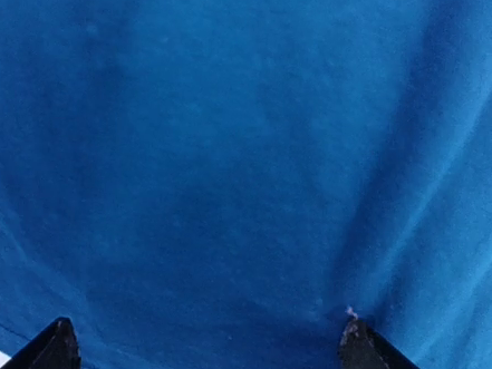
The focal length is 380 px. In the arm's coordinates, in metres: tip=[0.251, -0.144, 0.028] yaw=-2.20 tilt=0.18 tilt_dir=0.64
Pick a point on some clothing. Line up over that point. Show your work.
Clothing: at (194, 119)
Where the gripper would land: (214, 319)
Gap right in the image ≈ -0.005 m
Gap up in the image ≈ 0.059 m
Image right, in the arm's axes = (cos(yaw), sin(yaw)) = (cos(-2.20), sin(-2.20)) = (-0.589, -0.808)
Image up, in the arm's axes = (-sin(yaw), cos(yaw)) = (0.808, -0.589)
Move = gap right × image right + gap up × image up = -0.005 × (-0.589, -0.808) + 0.059 × (0.808, -0.589) = (0.051, -0.031) m
Target = tip + move = (0.251, -0.144) + (0.051, -0.031) = (0.302, -0.175) m
Length of the move = √(0.051² + (-0.031)²) = 0.060 m
Lined up before the move (within 0.02 m)? 0.060 ≥ 0.02, so no
